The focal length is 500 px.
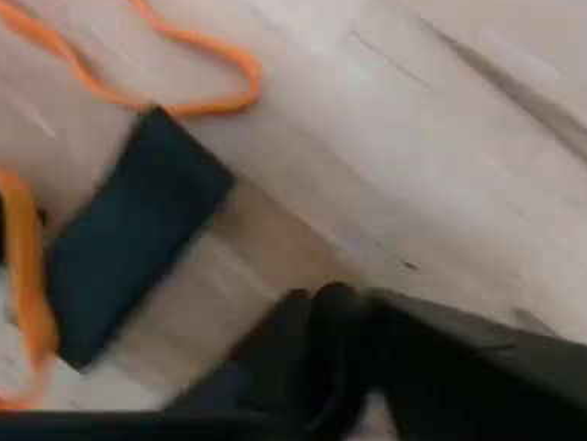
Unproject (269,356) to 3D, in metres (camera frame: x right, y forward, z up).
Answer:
(-0.004, 0.073, -0.020)

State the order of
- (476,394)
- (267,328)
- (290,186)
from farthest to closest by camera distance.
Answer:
(290,186) > (267,328) > (476,394)

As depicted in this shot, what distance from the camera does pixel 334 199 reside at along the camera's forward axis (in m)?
0.11

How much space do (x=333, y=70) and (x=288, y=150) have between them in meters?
0.02

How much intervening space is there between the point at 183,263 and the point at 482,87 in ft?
0.24

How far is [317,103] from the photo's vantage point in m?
0.10

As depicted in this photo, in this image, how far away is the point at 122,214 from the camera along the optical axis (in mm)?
92

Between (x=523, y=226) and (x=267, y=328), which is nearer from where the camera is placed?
(x=267, y=328)

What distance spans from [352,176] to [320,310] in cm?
2.9

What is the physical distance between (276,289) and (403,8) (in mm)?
65

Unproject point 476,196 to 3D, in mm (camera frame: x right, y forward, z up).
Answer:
(39, 107, 5)

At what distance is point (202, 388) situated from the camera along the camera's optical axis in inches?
2.54

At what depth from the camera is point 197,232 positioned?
9.6cm

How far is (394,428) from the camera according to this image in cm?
8.8

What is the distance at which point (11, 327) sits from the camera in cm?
10.8

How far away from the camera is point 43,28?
0.10 metres

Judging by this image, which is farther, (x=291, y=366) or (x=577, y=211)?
(x=577, y=211)

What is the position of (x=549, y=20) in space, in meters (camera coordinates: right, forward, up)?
(0.053, 0.103, 0.042)

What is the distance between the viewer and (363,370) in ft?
0.34

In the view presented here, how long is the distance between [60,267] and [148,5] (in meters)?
0.06

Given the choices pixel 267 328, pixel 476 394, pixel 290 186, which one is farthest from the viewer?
pixel 290 186
